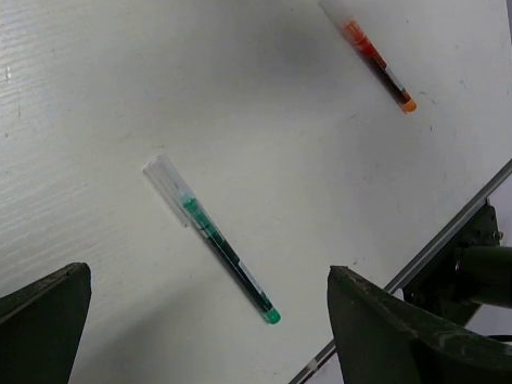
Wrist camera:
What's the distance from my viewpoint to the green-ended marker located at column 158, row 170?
0.240 metres

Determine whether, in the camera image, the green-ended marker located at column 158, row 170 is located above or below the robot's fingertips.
above

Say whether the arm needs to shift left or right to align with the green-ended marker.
left

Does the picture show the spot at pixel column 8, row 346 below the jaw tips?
yes

